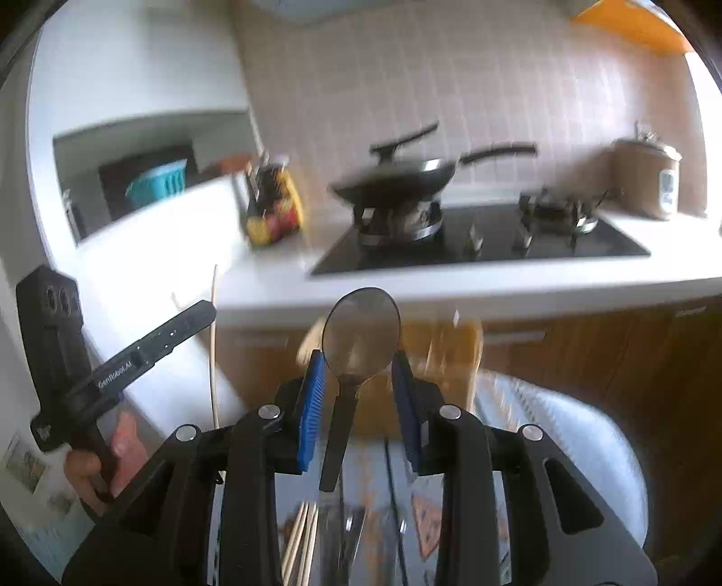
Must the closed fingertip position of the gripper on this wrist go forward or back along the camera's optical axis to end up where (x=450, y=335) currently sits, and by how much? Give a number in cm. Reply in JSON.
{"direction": "forward", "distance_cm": 15.6}

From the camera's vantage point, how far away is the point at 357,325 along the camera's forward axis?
5.28 inches

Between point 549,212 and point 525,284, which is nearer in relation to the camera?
point 525,284

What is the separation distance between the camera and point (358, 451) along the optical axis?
1.057 feet

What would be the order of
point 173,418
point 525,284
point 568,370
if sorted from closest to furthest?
1. point 525,284
2. point 568,370
3. point 173,418

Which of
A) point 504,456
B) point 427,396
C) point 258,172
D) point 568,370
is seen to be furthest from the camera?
point 258,172

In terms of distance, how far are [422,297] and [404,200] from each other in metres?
0.25

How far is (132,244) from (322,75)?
0.78m

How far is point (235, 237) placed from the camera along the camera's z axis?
0.79 metres

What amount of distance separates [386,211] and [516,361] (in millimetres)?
415

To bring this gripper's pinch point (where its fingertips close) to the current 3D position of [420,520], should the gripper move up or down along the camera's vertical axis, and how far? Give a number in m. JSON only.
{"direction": "down", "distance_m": 0.213}

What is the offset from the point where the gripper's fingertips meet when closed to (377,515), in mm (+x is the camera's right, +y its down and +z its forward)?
(19, 216, 109)

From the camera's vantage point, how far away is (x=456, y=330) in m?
0.28

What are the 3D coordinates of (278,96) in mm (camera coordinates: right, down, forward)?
(-295, -712, 788)

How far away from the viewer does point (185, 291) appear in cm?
59.7

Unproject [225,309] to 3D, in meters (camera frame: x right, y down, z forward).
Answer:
(-0.279, 0.034, 0.528)

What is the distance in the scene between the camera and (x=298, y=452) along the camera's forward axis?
0.218 feet

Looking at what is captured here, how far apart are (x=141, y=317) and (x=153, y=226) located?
0.21 metres

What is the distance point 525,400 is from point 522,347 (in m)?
0.13

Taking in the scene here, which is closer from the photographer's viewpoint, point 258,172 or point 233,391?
point 233,391

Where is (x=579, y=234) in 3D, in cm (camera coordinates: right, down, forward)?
(48.1, -13.0, 45.8)

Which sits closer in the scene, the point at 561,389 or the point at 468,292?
the point at 468,292

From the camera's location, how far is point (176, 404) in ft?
1.72

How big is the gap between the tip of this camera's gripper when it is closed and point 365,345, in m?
0.01

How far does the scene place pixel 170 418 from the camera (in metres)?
0.50

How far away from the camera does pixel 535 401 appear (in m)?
0.30

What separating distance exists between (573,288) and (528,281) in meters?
0.08
